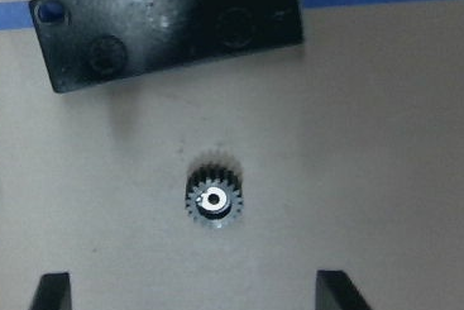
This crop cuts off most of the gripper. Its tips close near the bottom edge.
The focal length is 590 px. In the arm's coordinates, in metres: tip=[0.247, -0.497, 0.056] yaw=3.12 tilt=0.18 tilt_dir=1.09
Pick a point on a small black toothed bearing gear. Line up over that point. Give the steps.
Small black toothed bearing gear: pixel (214, 203)
Going straight down, the gripper lands at: (193, 196)
Offset right in the image ~ 0.007 m
Offset up in the image ~ -0.004 m
Image right, in the arm's axes = (cos(yaw), sin(yaw)) = (cos(3.12), sin(3.12)) = (-1.000, 0.022)
Image up, in the arm's axes = (-sin(yaw), cos(yaw)) = (-0.022, -1.000)
Move = offset right * image right + offset up * image up = 0.007 * (-1.000, 0.022) + (-0.004) * (-0.022, -1.000) = (-0.007, 0.004) m
New position = tip + move = (0.247, -0.497) + (-0.007, 0.004) = (0.240, -0.493) m
Length of the move = sqrt((-0.007)**2 + 0.004**2) = 0.008 m
Already lined up (within 0.02 m)? 0.008 < 0.02, so yes
